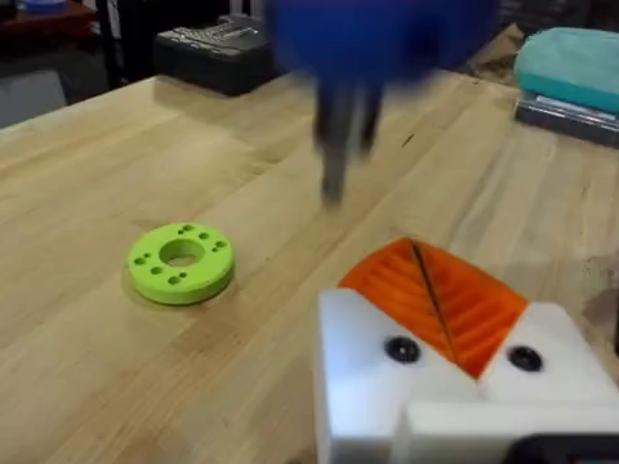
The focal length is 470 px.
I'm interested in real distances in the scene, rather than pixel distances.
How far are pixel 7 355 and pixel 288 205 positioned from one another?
28.8cm

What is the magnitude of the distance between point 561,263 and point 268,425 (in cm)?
33.6

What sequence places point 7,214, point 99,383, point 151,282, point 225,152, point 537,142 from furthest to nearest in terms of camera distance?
point 537,142, point 225,152, point 7,214, point 151,282, point 99,383

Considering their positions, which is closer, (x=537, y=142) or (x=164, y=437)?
(x=164, y=437)

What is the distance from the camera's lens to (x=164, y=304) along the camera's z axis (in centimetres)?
37.8

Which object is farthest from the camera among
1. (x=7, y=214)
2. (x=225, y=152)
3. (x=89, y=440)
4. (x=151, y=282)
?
(x=225, y=152)

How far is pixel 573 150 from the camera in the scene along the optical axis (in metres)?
0.69

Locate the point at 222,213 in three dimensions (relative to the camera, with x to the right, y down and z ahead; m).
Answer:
(-0.090, -0.019, 0.485)

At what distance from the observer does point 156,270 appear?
0.38 metres

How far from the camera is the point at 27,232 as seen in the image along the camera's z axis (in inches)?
17.03

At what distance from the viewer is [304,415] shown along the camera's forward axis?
0.31 metres

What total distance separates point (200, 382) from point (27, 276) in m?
0.19

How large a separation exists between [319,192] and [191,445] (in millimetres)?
314

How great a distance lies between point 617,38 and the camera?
0.73 m

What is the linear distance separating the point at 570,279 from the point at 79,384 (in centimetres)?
43.3

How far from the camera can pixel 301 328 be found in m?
0.37

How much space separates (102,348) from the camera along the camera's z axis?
33.9 centimetres

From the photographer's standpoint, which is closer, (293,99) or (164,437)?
(164,437)

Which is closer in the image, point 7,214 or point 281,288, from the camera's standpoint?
point 281,288

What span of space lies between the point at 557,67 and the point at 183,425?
2.389 ft

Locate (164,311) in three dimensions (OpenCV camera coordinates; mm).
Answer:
(-116, 63, 372)

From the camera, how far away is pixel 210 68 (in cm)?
71.6

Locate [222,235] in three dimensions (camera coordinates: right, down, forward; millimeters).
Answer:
(-85, 3, 457)
